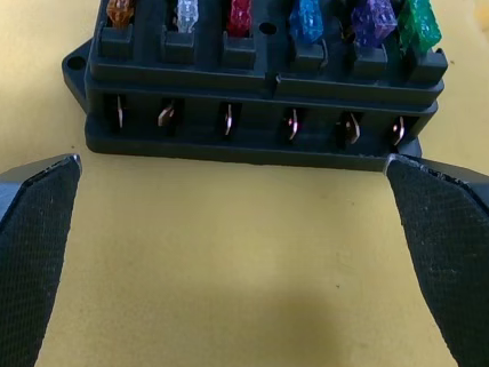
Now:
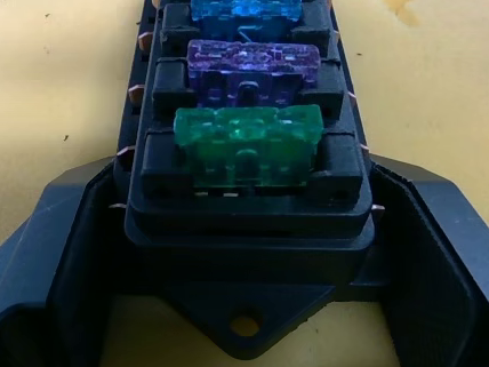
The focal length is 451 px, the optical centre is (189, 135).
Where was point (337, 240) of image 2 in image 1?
on the gripper
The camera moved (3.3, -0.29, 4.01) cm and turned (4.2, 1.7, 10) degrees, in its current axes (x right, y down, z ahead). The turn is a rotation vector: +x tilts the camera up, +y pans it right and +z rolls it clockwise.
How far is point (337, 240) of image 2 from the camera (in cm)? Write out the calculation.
Same point in image 1: it moves with the camera, so can't triangulate
Depth by eye ~ 6.9 cm
